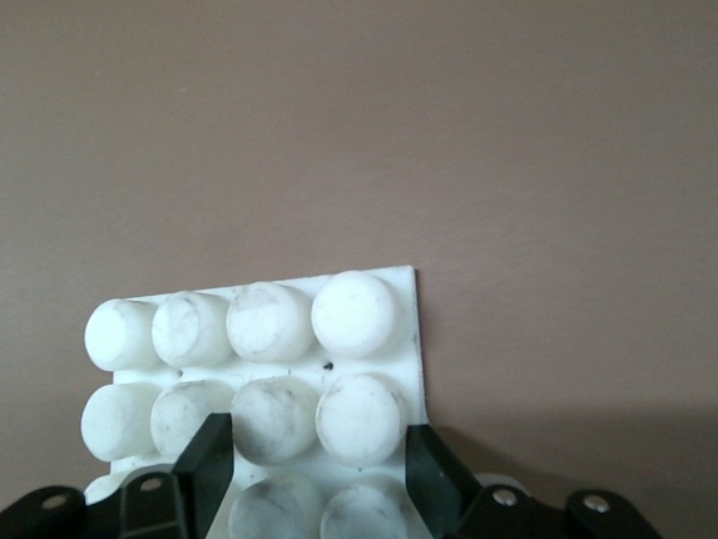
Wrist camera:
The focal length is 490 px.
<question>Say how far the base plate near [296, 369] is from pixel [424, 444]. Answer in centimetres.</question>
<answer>6.0 cm</answer>
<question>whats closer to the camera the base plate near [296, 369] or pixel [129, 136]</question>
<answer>The base plate near [296, 369]</answer>
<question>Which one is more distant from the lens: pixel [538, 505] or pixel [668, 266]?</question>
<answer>Pixel [668, 266]</answer>
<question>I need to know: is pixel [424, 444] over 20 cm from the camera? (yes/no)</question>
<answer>No</answer>
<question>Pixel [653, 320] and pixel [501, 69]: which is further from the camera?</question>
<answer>Pixel [501, 69]</answer>
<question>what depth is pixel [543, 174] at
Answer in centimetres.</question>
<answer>15.5 cm</answer>
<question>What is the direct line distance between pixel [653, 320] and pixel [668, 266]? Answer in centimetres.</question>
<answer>1.6 cm</answer>
